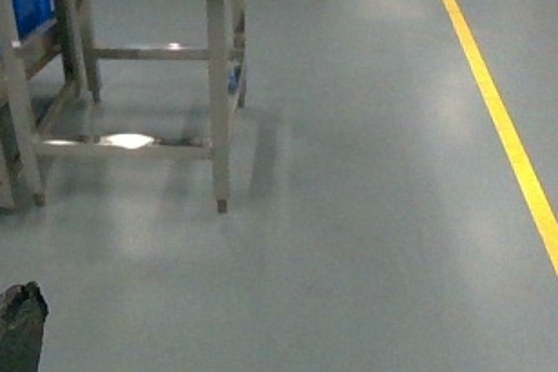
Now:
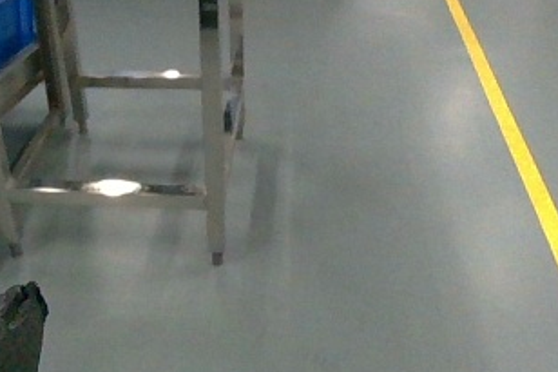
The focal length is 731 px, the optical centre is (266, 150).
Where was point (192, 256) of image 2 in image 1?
[200, 206]
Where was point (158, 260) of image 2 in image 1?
[168, 209]
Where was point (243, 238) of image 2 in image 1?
[245, 191]
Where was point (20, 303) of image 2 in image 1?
on the gripper
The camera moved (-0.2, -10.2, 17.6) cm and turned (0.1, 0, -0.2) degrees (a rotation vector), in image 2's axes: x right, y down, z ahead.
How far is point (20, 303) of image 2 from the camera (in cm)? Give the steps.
Same point in image 1: it moves with the camera, so can't triangulate
Estimated depth ≈ 9.4 cm
